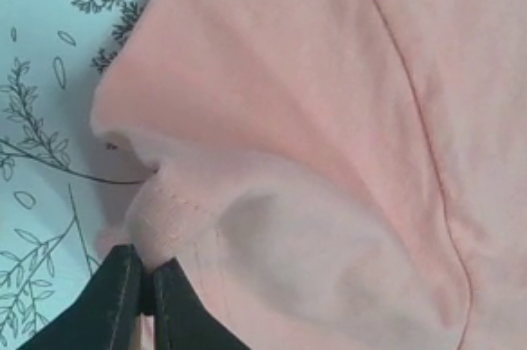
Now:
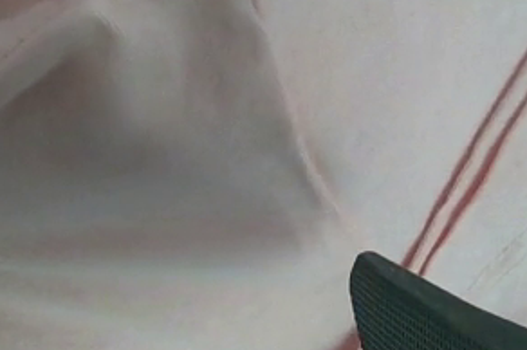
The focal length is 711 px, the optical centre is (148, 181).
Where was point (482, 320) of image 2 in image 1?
on the gripper
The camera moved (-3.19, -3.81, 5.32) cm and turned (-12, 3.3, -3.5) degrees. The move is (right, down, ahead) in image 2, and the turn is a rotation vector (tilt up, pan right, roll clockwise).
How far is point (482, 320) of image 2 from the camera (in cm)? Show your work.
In image 1: it moves with the camera, so can't triangulate
Estimated depth: about 10.3 cm
